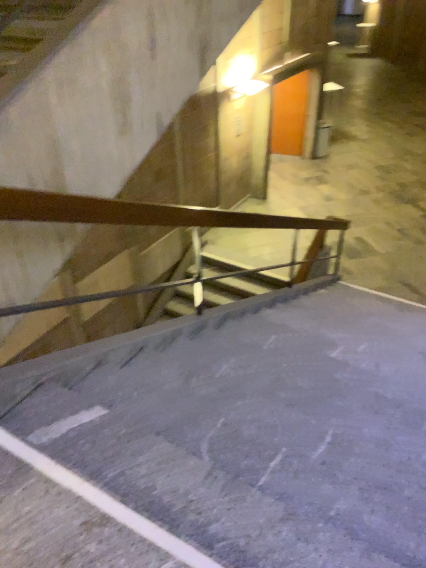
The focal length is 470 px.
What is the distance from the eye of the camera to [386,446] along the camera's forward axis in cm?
223

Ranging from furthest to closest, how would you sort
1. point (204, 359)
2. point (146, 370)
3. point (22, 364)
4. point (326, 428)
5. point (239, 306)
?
point (239, 306), point (204, 359), point (146, 370), point (326, 428), point (22, 364)

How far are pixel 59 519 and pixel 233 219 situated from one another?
2178 mm

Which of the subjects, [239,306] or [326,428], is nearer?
[326,428]

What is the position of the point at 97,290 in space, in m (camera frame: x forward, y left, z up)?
(2.47, 0.60, -0.07)

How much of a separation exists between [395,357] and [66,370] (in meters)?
2.53

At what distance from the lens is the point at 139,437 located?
188cm

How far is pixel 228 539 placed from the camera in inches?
58.9

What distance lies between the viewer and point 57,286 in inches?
89.9

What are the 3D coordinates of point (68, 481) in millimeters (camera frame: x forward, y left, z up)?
(1505, 454, -645)

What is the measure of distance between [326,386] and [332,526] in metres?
1.23

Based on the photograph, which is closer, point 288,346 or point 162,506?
point 162,506

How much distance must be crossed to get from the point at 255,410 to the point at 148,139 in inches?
60.9

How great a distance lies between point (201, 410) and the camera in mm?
2219

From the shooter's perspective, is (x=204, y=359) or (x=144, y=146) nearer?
(x=144, y=146)

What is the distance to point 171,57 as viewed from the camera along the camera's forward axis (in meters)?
2.58

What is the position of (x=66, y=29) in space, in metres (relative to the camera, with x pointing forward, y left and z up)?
(2.02, 0.62, 1.06)

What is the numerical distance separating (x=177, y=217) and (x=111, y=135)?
0.62m

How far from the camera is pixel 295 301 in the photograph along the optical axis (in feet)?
15.6

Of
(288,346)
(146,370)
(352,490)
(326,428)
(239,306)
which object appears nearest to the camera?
(352,490)

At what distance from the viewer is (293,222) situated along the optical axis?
3.88 m

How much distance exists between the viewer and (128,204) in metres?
2.33

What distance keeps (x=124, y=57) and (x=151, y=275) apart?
118cm
